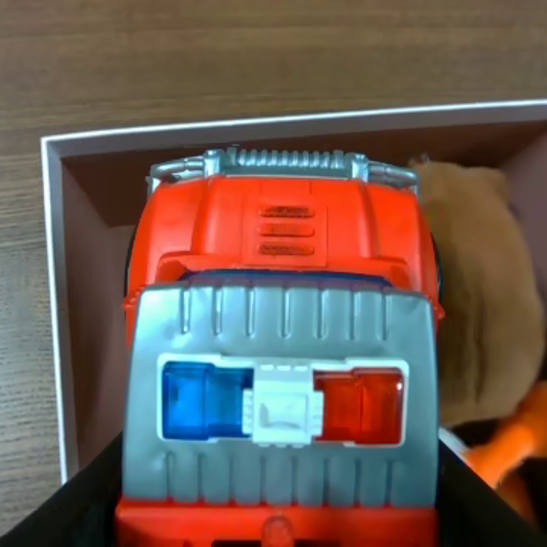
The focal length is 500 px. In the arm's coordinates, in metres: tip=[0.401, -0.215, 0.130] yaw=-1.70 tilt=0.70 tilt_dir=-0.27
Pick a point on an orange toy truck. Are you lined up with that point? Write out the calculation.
Orange toy truck: pixel (281, 274)
Spot straight below the gripper: (278, 449)
Offset right in the picture ≈ -0.003 m
Offset up in the picture ≈ 0.028 m
Picture right, in the arm's axes = (cos(yaw), sin(yaw)) = (cos(-1.70), sin(-1.70)) = (-0.129, -0.992)
Picture up, in the arm's axes = (-sin(yaw), cos(yaw)) = (0.992, -0.129)
Move = offset right * picture right + offset up * picture up = -0.003 * (-0.129, -0.992) + 0.028 * (0.992, -0.129) = (0.028, -0.001) m
Goal = tip + move = (0.401, -0.215) + (0.028, -0.001) = (0.429, -0.216) m
Length of the move = sqrt(0.028^2 + (-0.001)^2) = 0.028 m
Lined up (within 0.02 m)? 0.028 >= 0.02, so no
